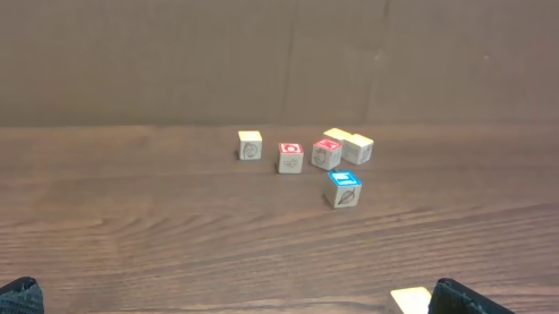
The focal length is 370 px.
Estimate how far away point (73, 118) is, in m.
0.600
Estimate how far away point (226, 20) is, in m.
0.545
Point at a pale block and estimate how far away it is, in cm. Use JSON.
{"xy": [344, 186], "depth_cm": 40.6}
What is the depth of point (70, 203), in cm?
41.0
